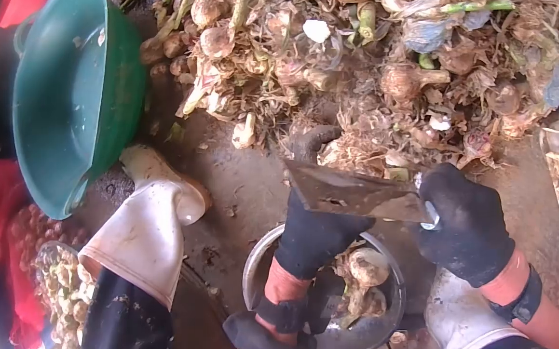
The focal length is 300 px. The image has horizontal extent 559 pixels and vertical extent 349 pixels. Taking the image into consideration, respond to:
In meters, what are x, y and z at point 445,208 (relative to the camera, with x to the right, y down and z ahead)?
(0.128, 0.024, 0.204)

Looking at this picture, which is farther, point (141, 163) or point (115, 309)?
point (141, 163)

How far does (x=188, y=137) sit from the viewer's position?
57.4 cm

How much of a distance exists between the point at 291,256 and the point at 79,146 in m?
0.753

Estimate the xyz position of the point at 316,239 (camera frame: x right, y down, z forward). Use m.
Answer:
(0.031, 0.055, 0.247)

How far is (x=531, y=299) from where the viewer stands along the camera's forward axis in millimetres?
175

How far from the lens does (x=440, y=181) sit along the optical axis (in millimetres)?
215

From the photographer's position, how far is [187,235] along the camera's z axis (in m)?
0.625

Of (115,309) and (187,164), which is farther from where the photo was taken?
(187,164)

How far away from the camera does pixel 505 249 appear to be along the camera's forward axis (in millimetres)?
200

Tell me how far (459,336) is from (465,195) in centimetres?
16.3

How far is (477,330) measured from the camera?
0.219 meters

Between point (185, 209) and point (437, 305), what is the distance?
17.76 inches

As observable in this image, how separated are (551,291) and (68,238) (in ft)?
4.107

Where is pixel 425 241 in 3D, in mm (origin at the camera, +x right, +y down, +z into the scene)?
(125, 56, 228)

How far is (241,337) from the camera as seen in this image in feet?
0.830

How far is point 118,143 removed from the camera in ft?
1.811

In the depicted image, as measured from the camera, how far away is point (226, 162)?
560mm

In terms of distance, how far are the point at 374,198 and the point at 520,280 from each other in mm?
164

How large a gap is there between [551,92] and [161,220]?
57.2 cm
